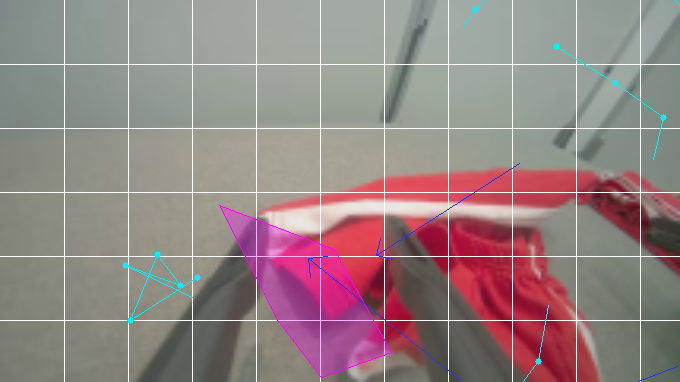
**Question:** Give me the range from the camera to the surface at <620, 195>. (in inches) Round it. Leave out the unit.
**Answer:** 14

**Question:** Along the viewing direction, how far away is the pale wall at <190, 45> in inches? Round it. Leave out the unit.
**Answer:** 20

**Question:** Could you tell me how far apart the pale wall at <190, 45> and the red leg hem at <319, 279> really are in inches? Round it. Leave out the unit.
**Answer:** 21

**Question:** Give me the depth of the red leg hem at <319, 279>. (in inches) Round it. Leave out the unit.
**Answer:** 6

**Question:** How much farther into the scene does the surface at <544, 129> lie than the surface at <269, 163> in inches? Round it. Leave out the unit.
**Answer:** 34

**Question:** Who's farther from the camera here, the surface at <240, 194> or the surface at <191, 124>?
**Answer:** surface at <191, 124>

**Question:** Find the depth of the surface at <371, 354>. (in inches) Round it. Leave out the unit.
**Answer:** 5

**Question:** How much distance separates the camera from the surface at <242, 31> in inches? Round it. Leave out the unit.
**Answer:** 21

